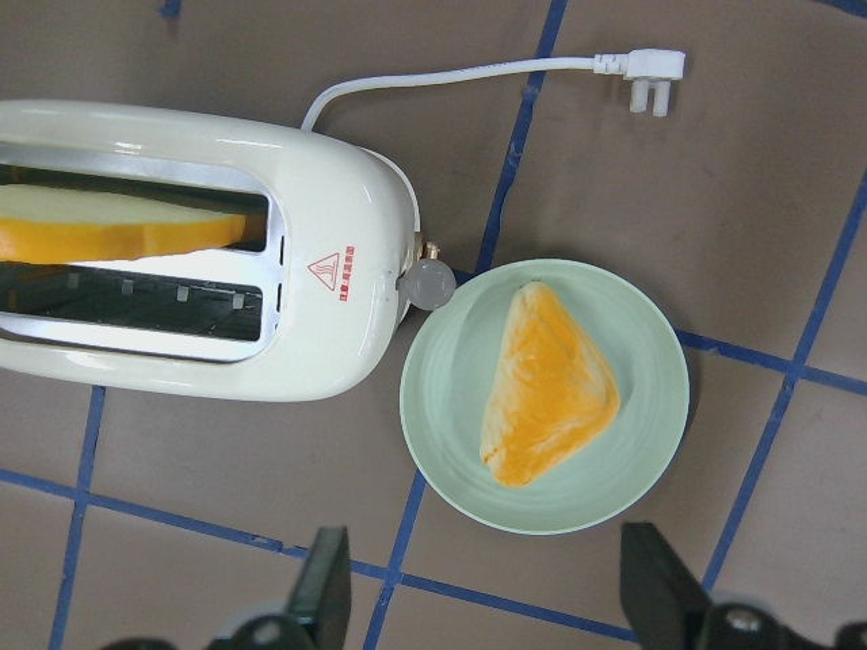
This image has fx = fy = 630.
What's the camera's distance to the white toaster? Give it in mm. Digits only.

290

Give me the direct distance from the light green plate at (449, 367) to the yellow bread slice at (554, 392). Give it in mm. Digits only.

81

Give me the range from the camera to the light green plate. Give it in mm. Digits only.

450

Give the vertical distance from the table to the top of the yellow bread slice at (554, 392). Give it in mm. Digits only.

49

